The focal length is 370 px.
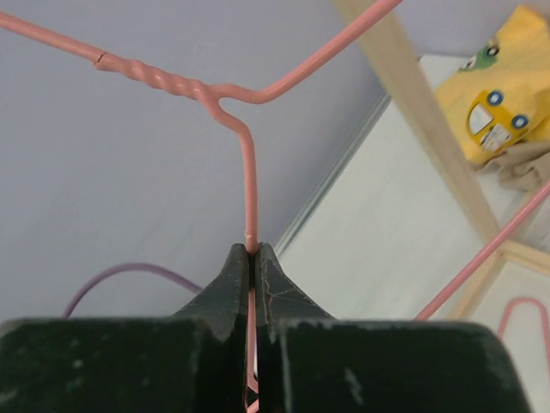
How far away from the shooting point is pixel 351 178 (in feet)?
2.248

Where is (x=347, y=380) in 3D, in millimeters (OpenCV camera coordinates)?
(6, 14, 31)

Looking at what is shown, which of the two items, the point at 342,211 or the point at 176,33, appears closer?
the point at 176,33

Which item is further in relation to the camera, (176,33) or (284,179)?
(284,179)

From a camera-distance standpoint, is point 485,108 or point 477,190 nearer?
point 477,190

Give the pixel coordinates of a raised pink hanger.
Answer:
(249,172)

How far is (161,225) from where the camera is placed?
0.623m

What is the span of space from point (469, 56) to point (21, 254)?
2.543 ft

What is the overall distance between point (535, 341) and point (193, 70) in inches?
22.03

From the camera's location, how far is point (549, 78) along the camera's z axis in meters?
0.439

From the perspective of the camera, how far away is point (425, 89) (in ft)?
0.854

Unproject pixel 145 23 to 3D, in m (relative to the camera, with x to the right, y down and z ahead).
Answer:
(-0.175, -0.247, 0.492)

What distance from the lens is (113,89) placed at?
0.501 metres

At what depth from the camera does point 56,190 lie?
50.7 cm

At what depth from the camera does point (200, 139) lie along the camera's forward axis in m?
0.605

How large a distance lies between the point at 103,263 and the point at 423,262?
0.493 m

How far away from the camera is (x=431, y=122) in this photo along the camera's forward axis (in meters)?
0.280

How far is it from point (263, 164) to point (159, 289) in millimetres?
300
